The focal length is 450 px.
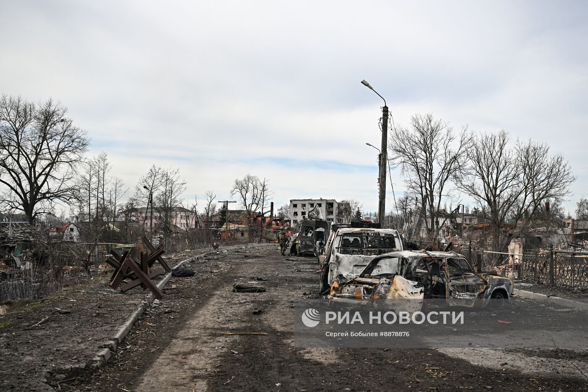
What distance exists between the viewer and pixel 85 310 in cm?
888

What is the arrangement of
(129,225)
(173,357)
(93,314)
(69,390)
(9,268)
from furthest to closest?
(129,225)
(9,268)
(93,314)
(173,357)
(69,390)

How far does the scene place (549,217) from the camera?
3734 cm

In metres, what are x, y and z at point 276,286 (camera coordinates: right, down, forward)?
(-0.53, 2.73, 13.53)

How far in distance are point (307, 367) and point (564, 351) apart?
3743 millimetres

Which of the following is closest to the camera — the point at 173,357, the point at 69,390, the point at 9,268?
the point at 69,390

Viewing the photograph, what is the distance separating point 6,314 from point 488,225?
1541 inches

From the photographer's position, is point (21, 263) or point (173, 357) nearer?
point (173, 357)

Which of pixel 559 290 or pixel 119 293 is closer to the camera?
pixel 119 293

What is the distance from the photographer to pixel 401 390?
15.5ft

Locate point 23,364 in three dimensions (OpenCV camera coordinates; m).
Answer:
(-3.23, 2.01, 5.35)

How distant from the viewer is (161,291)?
11875mm

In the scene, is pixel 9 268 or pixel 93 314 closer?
pixel 93 314

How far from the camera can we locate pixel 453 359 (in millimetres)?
5887

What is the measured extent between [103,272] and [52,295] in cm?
769

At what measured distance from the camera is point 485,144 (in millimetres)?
38625

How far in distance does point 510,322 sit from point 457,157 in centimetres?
3187

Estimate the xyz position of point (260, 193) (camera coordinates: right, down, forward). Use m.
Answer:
(-5.51, -0.35, 73.94)

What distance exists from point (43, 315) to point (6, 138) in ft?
117

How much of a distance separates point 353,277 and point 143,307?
4.62 metres

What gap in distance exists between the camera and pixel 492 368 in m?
5.51

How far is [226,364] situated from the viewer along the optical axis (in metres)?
5.74

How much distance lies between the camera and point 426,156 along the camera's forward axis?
3938 centimetres
